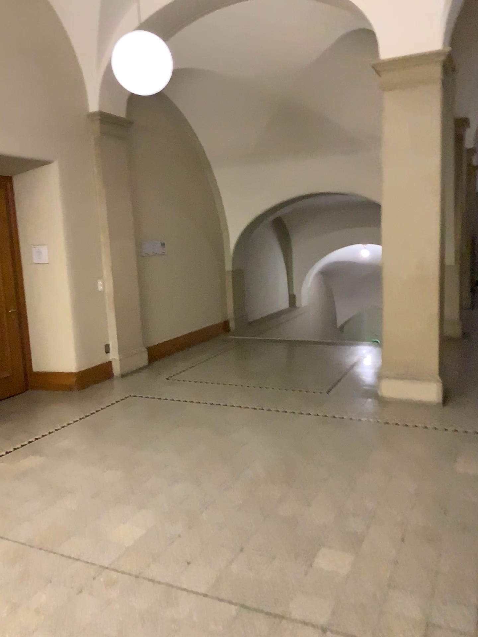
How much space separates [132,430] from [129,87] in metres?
2.96

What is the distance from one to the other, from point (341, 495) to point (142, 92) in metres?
3.50

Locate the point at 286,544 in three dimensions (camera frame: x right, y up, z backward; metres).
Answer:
(0.27, -1.29, -2.92)

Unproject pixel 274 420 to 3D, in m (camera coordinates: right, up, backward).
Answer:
(0.33, -1.01, -4.87)

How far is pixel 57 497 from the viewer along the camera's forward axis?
11.7 feet

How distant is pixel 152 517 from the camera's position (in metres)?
3.27

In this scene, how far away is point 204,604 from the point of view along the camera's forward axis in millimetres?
2475

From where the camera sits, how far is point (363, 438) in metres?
4.35

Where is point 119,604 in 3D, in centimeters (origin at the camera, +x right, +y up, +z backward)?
(-56, -139, -250)

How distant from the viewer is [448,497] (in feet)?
10.9

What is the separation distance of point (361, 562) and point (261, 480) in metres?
1.09

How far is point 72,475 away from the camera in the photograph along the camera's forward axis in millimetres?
3898

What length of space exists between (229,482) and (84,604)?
137cm

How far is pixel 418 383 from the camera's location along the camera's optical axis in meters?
4.95

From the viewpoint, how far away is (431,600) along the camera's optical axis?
8.02ft

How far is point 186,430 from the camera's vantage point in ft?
15.5
